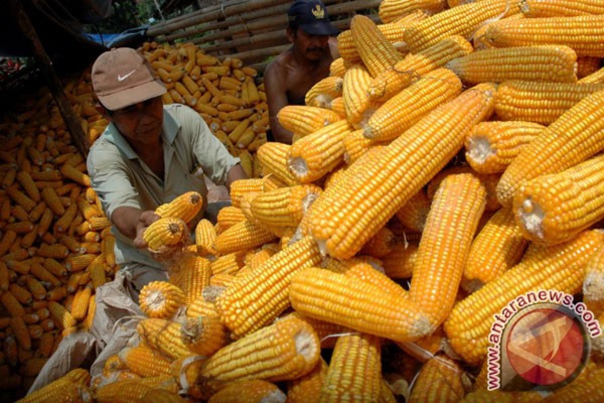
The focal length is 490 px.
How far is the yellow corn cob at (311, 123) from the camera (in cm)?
85.0
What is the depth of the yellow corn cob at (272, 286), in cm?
65.2
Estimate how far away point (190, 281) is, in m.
0.939
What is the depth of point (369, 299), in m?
0.576
